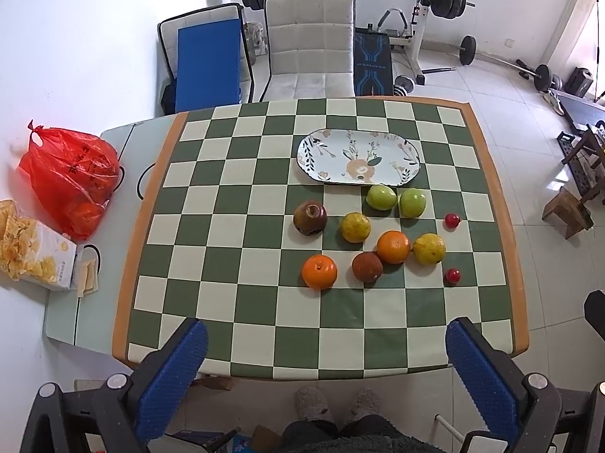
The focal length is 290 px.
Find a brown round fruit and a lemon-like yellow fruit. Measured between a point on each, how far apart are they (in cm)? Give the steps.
Brown round fruit: pixel (367, 266), depth ≈ 49.5 cm
Lemon-like yellow fruit: pixel (429, 248), depth ≈ 50.5 cm
Difference in the image plane ≈ 12.0 cm
Depth difference = 50.5 - 49.5 = 1.0 cm
Distance = √(difference in the image plane² + depth difference²) = √(12.0² + 1.0²) = 12.0 cm
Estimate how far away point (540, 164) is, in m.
1.59
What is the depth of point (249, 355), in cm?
47.5
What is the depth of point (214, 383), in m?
1.01
